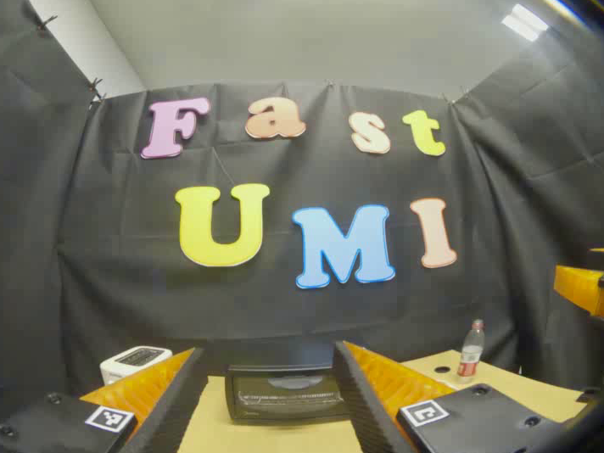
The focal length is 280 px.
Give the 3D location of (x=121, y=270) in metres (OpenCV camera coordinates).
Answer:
(-0.660, 0.187, 0.830)

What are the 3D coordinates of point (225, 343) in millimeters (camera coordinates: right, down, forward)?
(-260, 474, 853)

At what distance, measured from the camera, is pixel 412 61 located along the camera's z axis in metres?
2.138

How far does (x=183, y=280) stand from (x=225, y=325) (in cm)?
23.6

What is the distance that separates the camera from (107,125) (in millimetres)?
996

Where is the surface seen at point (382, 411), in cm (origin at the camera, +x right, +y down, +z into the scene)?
(3.3, 7.5, 7.3)

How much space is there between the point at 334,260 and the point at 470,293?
66.8 cm

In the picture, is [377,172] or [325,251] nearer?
[325,251]

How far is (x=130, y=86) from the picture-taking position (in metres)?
1.971

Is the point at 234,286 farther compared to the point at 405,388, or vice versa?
the point at 234,286

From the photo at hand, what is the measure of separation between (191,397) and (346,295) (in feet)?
2.986

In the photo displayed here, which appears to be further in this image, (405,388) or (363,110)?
(363,110)

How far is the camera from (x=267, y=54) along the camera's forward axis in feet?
7.073

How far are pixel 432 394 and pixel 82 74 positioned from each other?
1743 mm

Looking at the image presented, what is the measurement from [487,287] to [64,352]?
187.2 cm

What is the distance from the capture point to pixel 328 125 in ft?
3.821

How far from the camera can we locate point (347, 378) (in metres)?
0.114

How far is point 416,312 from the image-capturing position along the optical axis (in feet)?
3.173

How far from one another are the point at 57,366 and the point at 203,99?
1508mm

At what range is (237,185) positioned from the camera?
40.31 inches

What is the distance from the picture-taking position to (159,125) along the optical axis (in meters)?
1.050

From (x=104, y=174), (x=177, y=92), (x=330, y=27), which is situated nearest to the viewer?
(x=104, y=174)

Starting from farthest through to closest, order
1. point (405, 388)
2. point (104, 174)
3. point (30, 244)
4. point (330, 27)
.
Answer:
point (330, 27)
point (104, 174)
point (30, 244)
point (405, 388)
